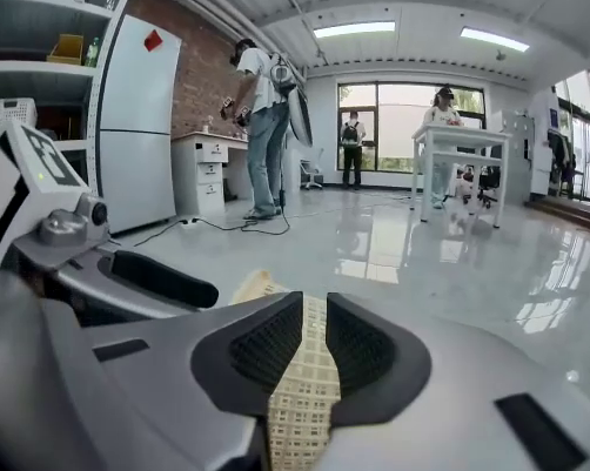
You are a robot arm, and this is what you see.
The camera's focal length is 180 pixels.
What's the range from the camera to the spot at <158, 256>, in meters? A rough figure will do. 0.8 m
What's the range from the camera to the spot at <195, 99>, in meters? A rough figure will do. 1.7 m
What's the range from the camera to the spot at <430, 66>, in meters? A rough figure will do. 2.0 m
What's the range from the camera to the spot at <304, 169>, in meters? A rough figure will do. 3.3 m
